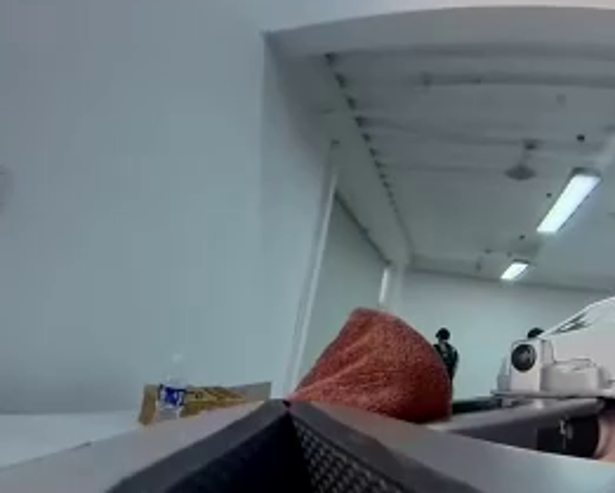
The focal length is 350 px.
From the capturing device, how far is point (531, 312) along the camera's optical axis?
4445mm

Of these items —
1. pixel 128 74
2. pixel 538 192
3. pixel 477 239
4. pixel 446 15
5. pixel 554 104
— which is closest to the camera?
pixel 128 74

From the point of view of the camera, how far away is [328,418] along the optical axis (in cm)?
9.8

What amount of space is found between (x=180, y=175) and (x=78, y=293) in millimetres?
526

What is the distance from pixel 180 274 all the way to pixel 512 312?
471.3 centimetres

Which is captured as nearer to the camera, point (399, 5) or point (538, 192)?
point (399, 5)

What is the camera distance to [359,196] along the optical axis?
327.4 centimetres

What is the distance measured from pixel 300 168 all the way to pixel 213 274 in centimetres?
91.5

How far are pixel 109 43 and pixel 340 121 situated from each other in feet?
5.632

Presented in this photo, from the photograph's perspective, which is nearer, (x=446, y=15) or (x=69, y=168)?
(x=69, y=168)

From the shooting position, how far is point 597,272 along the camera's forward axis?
158.24 inches

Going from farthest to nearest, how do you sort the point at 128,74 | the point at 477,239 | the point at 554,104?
the point at 477,239, the point at 554,104, the point at 128,74

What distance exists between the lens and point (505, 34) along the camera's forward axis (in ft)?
3.999

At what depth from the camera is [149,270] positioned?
1.097 m

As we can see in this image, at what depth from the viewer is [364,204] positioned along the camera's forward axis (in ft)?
11.203

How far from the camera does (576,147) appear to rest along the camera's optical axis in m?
2.070

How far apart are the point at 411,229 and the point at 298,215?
259.9cm

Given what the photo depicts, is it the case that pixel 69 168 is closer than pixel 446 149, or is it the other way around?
pixel 69 168

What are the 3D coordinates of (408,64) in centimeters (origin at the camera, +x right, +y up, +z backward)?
(58.6, 102.6, -185.1)

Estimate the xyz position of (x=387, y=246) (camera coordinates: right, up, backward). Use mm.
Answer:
(1032, -4, -4536)

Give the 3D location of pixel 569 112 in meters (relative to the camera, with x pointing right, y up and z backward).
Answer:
(1.580, 0.784, -1.801)

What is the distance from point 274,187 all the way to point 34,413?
1.391m

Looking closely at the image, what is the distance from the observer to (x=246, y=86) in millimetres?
1469
